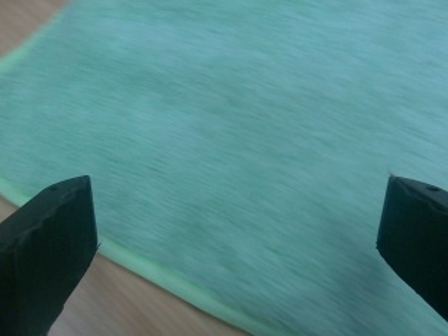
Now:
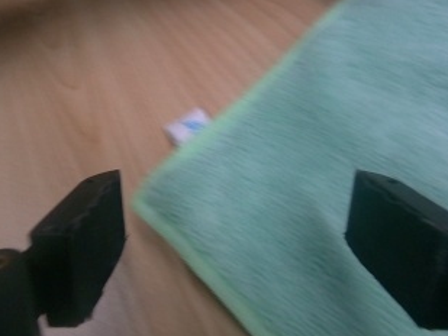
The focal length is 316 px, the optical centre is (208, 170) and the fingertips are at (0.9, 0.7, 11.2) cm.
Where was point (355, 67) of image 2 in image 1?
[107, 9]
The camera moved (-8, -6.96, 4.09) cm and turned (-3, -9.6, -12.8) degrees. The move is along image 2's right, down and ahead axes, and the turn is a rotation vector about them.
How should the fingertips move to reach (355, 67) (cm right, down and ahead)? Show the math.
Match in image 1: (107, 9)
Lens distortion: small
With the camera's turn undone = (107, 9) rotated by (3, 9.6, 12.8) degrees = (200, -20)
Shift in x = 200 - 355 = -155 px
Pixels from centre = 200 - 208 = -8 px
Depth = (focal length * move right - pixels from centre * move ahead) / shift = (316 * (-8) - (-8) * 4.09) / (-155) = (-2528 - (-32.72)) / (-155) = -2495.28 / (-155) = 16.1 cm
Right of the camera = (x - centre x) * depth / focal length = (355 - 208) * 16.1 / 316 = 7.5 cm
Down from the camera = (y - centre y) * depth / focal length = (67 - 170) * 16.1 / 316 = -5.2 cm
From the fingertips = (right, down, depth) - fingertips = (7.5, -5.2, 16.1) - (0.9, 0.7, 11.2) = (6.6, -5.9, 4.9) cm
Would the fingertips close on that exact spot? no
